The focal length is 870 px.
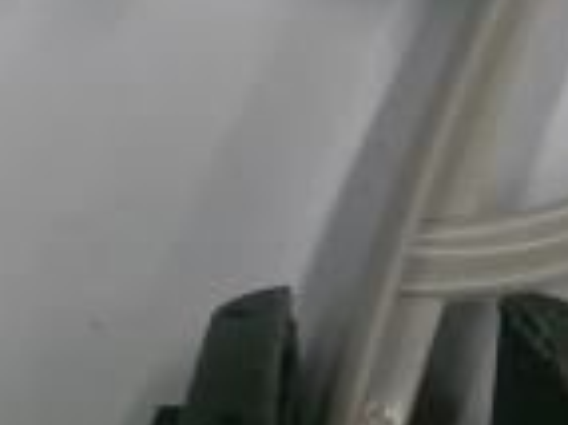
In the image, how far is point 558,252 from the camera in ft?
0.319

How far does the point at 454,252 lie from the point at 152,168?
5.3 centimetres

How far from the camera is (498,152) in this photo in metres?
0.129

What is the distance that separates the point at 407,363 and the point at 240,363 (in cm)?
2.0

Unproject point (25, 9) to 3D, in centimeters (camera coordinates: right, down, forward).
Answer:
(-4.2, -3.2, 14.6)

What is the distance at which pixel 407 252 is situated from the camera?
9.6 centimetres

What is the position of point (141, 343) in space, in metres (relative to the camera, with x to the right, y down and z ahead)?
(-0.020, 0.019, 0.121)

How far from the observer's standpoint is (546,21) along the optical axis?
13.8cm

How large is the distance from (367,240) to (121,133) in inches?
1.63

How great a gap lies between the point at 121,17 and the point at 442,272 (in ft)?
0.245

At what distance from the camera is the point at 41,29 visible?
0.472 feet

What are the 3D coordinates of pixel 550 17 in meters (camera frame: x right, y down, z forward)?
(0.042, -0.030, 0.138)

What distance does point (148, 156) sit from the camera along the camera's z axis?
5.24 inches

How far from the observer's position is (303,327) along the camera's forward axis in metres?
0.116

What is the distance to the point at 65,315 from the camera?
0.123 m

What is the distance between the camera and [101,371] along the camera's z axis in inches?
4.71

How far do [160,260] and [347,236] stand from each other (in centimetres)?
2.7

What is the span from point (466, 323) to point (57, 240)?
0.062m
